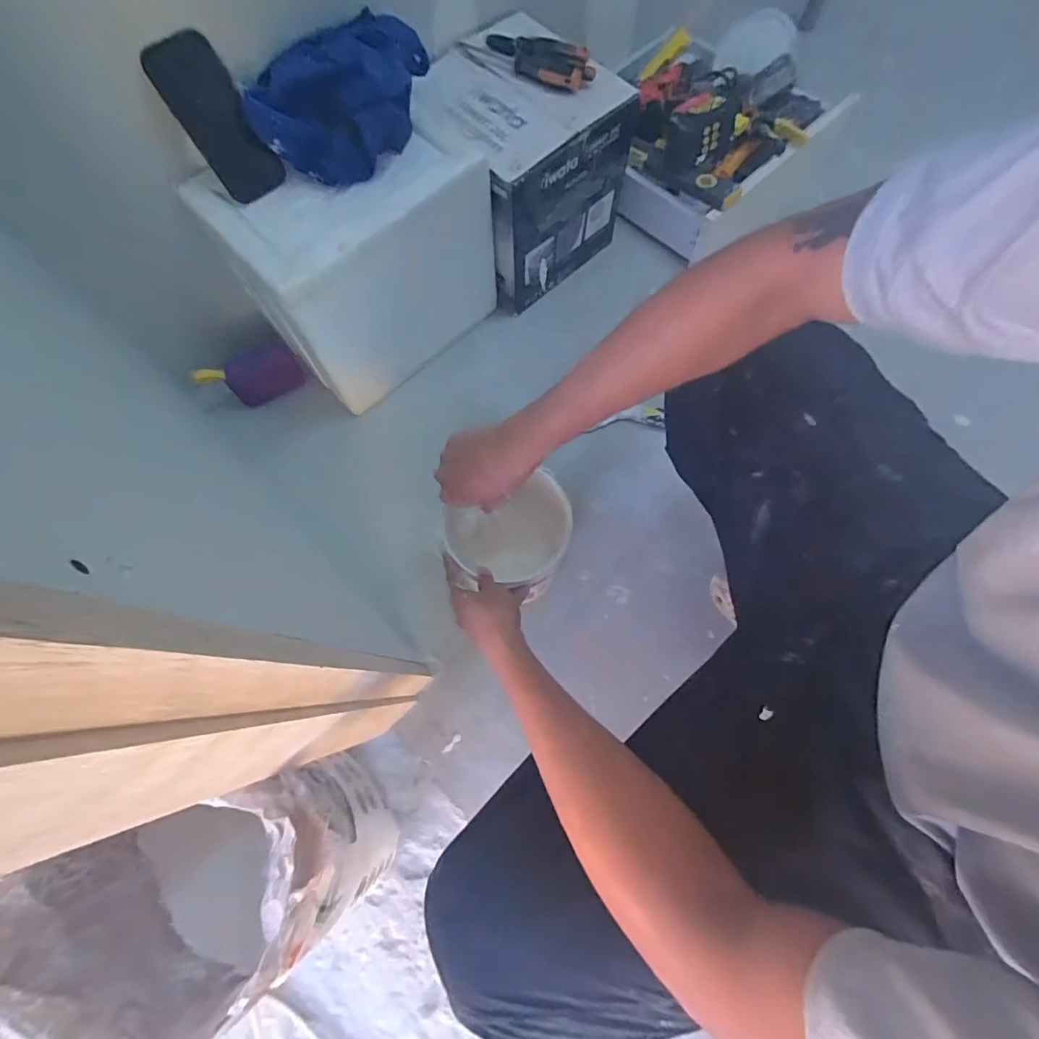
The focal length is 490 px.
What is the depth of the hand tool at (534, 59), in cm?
78.1
